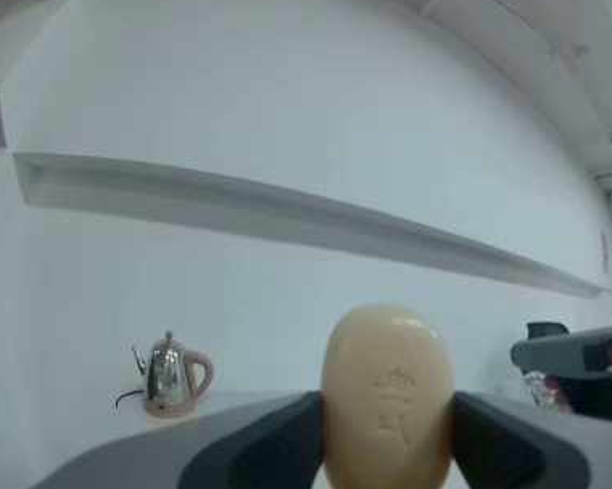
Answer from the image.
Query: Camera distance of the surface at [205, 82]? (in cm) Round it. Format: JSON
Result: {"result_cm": 78}
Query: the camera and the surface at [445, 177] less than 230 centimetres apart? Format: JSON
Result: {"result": true}
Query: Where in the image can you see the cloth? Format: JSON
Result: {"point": null}
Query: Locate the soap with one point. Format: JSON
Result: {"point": [385, 406]}
